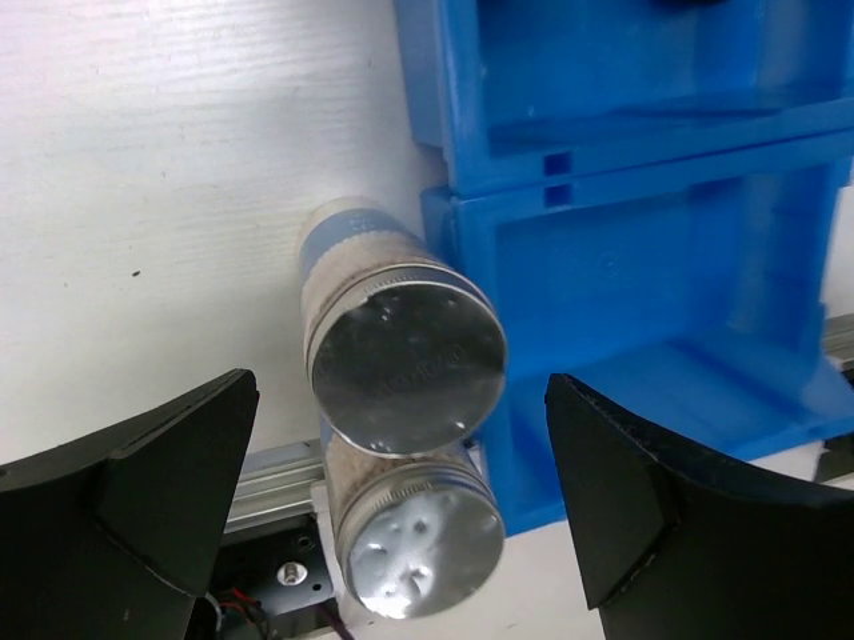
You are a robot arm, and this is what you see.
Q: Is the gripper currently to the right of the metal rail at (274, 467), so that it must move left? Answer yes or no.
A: Yes.
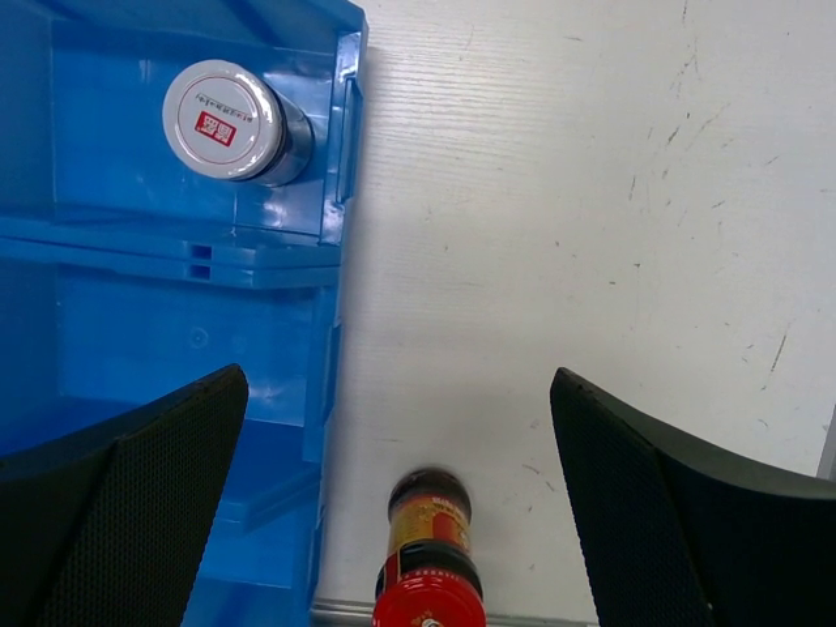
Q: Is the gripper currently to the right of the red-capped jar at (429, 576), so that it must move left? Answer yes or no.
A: No.
